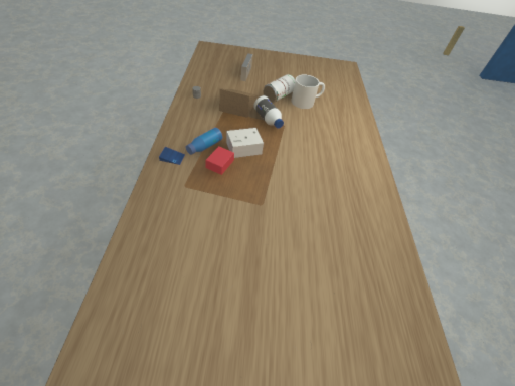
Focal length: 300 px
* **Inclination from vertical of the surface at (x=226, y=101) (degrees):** 0
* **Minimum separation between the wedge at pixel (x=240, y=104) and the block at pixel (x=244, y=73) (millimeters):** 75
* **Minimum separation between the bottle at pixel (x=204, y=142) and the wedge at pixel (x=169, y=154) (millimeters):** 11
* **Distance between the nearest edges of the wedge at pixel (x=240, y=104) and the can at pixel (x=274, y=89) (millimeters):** 23
